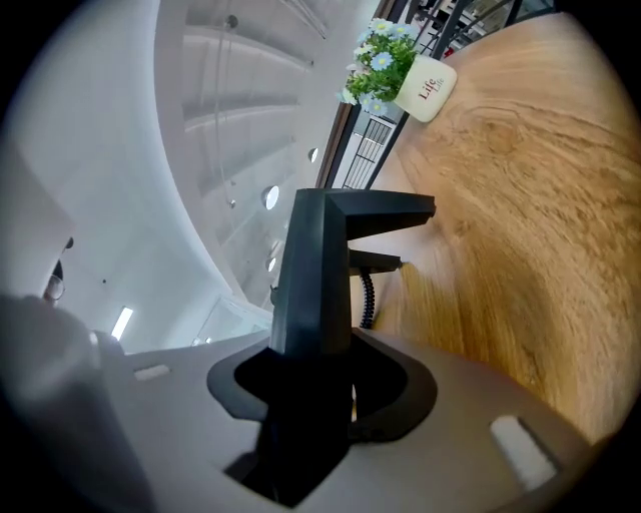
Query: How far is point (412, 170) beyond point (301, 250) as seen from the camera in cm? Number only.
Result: 14.1
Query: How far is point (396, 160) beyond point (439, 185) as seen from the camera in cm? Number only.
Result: 20.2
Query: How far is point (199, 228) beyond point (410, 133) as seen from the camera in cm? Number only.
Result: 106.6
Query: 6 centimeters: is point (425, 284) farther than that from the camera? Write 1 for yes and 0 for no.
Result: 1
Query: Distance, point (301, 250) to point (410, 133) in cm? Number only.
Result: 45.3
